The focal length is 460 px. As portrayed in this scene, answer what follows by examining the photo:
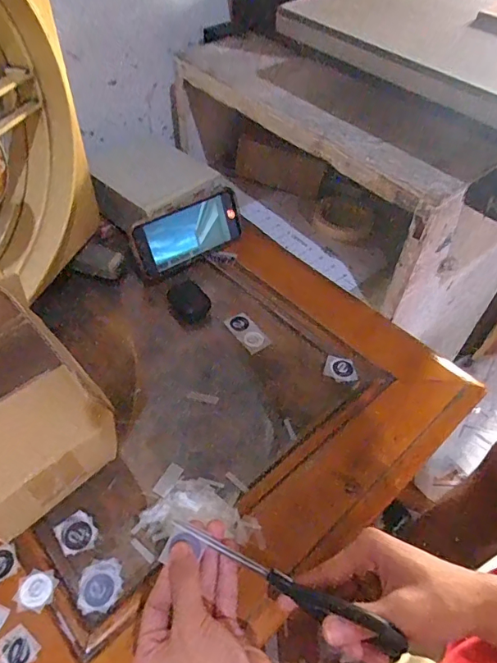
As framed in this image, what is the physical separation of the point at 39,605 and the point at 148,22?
2.632ft

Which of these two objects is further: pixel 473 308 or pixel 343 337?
pixel 473 308

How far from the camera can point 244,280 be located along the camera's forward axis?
66.4cm

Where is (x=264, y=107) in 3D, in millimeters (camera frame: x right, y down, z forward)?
(22, -308, 628)

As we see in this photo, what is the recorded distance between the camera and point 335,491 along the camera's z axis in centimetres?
46.3

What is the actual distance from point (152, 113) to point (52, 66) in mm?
348

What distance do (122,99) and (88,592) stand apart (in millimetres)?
720

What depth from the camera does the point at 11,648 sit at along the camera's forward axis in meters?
0.363

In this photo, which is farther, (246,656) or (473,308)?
(473,308)

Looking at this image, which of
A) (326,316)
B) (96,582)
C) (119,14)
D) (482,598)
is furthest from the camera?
(119,14)

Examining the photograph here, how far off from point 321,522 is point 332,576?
0.086m

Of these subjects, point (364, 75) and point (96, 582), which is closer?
point (96, 582)

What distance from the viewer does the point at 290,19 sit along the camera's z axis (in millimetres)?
549

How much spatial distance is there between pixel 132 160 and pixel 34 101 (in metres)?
0.306

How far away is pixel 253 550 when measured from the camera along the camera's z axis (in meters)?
0.419

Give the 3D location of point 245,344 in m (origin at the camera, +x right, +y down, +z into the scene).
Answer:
(-0.004, 0.016, 0.585)

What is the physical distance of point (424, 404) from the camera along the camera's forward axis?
0.532 metres

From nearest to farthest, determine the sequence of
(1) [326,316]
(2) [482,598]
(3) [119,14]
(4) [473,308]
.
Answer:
(2) [482,598], (1) [326,316], (3) [119,14], (4) [473,308]

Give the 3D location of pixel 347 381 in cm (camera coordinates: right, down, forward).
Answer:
(11.8, 6.0, 54.7)

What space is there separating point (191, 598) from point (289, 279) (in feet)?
1.470

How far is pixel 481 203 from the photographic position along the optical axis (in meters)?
0.505

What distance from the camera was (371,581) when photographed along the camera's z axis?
1.137ft

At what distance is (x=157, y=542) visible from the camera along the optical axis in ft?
1.378
